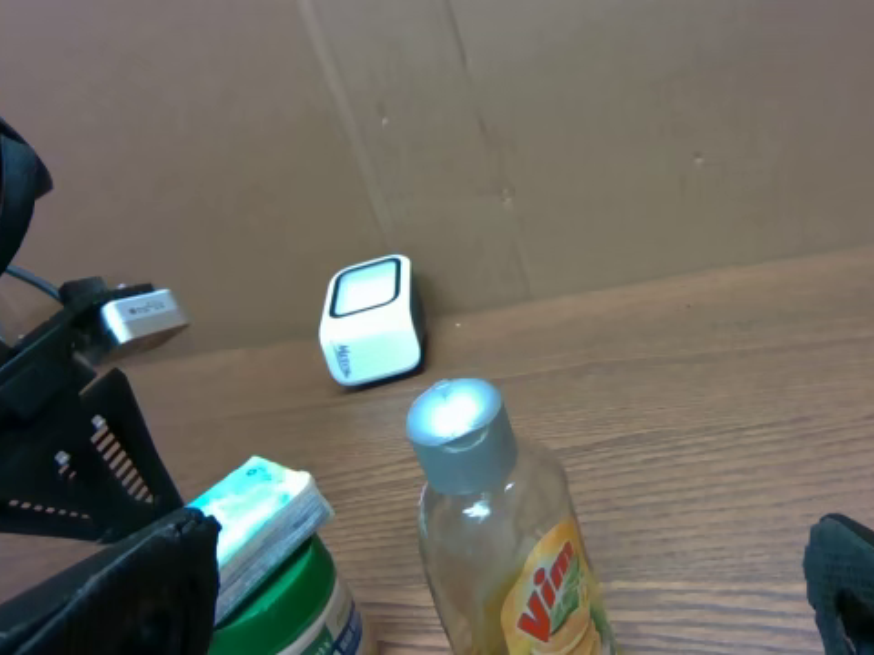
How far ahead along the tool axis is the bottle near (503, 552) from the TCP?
roughly 6.7 centimetres

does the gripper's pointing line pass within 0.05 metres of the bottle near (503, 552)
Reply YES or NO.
NO

